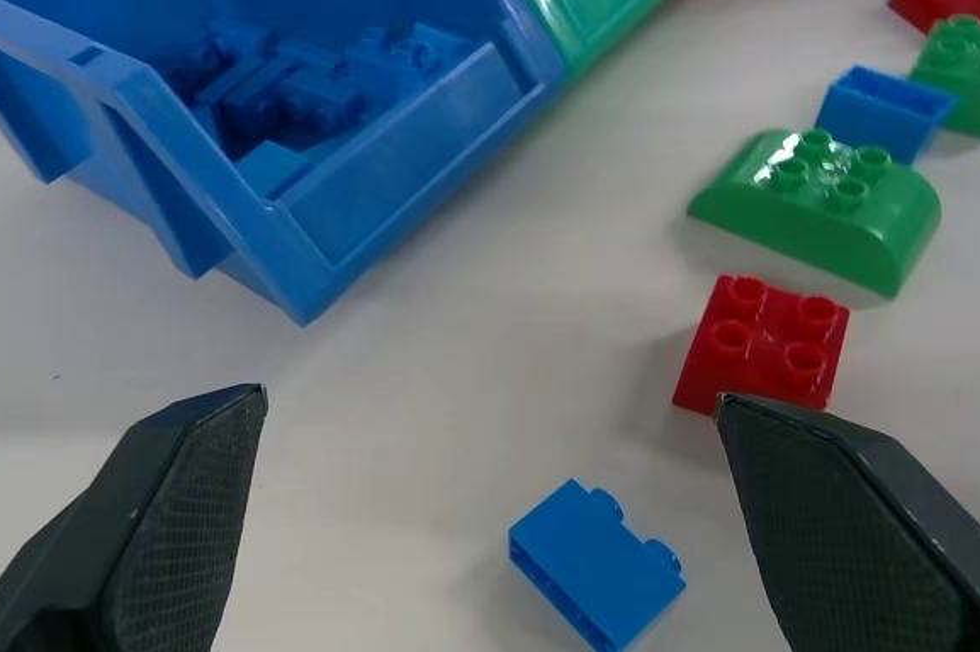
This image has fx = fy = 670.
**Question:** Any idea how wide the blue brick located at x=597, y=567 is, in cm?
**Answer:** Looks like 2.2 cm.

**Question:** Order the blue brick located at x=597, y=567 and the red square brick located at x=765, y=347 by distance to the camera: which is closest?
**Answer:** It looks like the blue brick is nearer.

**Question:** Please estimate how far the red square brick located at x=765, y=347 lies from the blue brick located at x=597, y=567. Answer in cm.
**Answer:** Somewhere around 6.9 cm.

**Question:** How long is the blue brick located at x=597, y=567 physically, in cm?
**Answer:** It's about 3.1 cm long.

